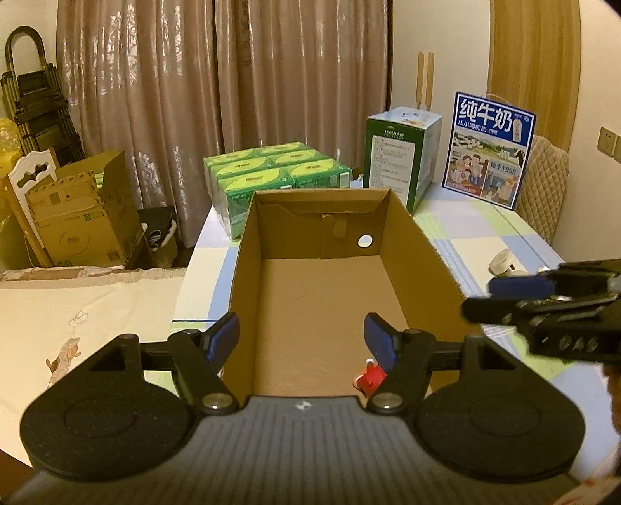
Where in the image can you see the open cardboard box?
(248,268)

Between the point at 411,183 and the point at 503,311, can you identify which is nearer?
the point at 503,311

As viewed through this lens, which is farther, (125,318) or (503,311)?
(125,318)

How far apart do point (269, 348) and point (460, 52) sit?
38.85 inches

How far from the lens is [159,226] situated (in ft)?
4.586

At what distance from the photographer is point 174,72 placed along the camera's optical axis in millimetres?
1164

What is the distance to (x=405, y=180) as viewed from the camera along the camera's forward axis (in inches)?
22.22

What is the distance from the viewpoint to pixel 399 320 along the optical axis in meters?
0.375

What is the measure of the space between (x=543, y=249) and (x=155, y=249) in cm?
153.1

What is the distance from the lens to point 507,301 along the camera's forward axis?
14.4 centimetres

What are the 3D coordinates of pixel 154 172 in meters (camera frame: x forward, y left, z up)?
(1.468, 0.850, 0.427)

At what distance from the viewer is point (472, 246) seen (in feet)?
1.691

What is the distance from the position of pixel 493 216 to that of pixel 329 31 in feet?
3.796

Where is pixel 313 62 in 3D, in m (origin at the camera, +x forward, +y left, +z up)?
(1.221, -0.050, 0.908)

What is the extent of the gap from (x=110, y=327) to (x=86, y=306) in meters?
0.166

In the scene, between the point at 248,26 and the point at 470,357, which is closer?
the point at 470,357

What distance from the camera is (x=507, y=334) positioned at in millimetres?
338

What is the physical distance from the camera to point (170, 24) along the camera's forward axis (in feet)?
3.307
